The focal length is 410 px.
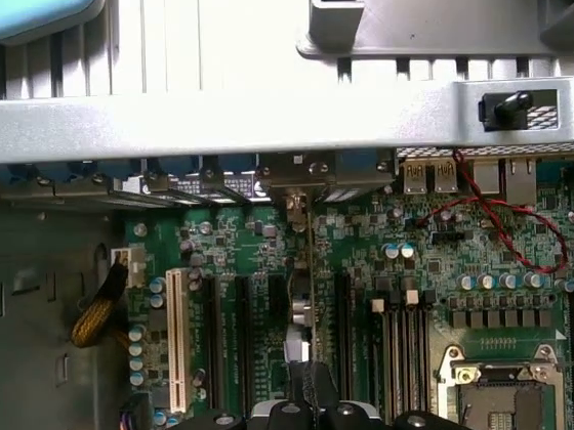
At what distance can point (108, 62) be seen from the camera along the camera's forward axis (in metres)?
0.273

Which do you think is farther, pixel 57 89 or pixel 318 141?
pixel 57 89

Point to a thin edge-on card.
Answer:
[299, 282]

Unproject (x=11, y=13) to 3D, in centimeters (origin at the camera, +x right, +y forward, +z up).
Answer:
(-16.8, 24.3, 12.3)

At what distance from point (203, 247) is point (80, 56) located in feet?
0.517

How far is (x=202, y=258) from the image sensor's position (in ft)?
0.832

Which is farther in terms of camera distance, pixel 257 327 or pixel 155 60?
pixel 155 60

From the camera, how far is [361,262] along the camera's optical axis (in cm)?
25.3

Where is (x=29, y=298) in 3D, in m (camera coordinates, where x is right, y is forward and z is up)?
(-0.113, 0.171, -0.037)

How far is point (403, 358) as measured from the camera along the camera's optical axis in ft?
0.810

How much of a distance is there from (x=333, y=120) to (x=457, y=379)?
0.211 meters

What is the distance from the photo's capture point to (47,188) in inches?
5.72

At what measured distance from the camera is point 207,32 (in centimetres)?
27.4

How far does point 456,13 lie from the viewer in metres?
0.272

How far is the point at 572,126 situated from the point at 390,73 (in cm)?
18.9

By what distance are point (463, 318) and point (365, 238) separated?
7.7 cm

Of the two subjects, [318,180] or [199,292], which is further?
[199,292]

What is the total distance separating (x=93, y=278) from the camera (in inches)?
8.98
